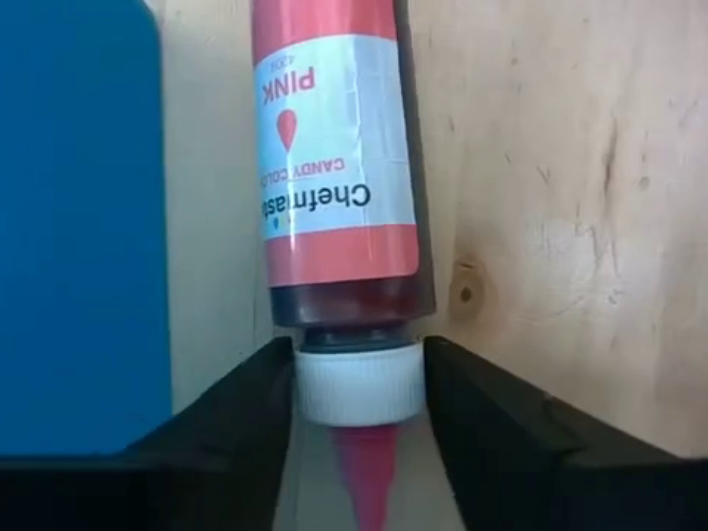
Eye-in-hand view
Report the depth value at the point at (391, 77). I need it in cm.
9.4
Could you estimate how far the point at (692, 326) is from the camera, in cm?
10.8
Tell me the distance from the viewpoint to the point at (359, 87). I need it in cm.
9.0
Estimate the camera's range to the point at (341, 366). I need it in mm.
91
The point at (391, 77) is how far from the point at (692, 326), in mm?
84
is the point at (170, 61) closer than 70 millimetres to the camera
No
